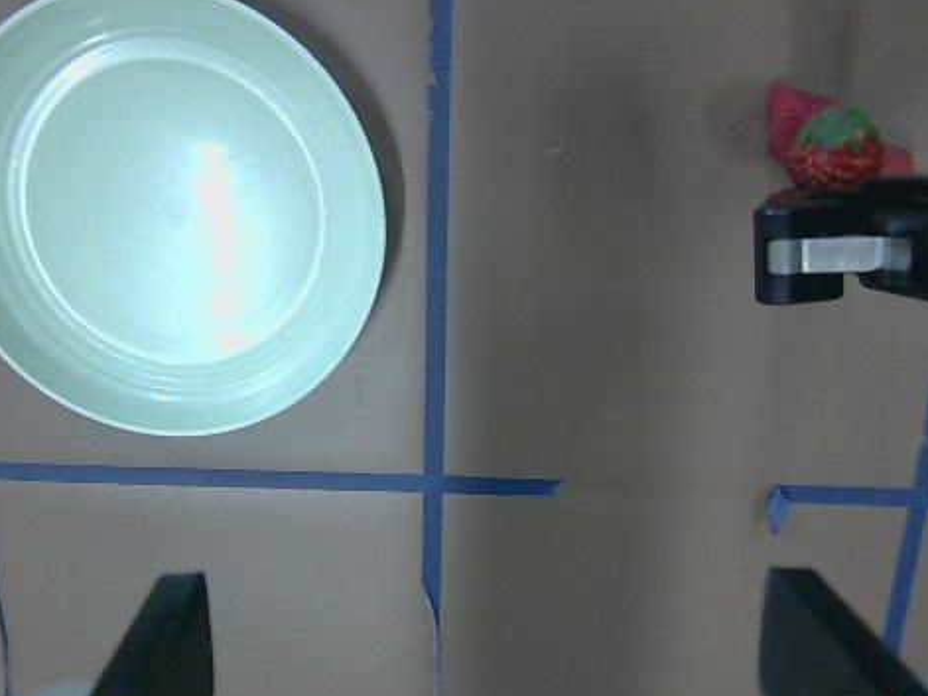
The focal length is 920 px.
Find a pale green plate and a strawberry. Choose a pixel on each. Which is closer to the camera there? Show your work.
Pale green plate: at (158, 206), depth ≈ 41.8 cm
Strawberry: at (838, 150), depth ≈ 36.9 cm
Depths: 36.9 < 41.8
Answer: strawberry
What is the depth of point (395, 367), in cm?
44.3
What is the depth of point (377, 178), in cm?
39.5
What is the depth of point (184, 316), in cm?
43.2
